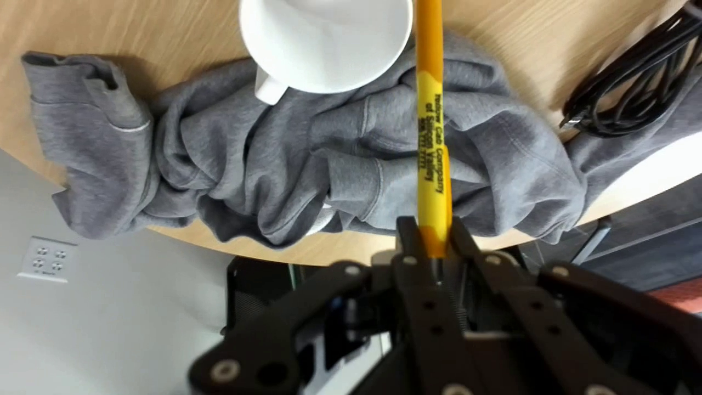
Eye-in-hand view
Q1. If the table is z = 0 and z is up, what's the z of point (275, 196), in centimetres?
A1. 8.1

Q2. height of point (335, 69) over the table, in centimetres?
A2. 7.5

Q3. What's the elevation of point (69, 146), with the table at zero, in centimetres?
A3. 2.4

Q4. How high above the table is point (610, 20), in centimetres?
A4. 0.0

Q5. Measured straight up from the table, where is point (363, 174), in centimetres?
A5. 9.0

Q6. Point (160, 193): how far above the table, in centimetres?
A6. 4.2

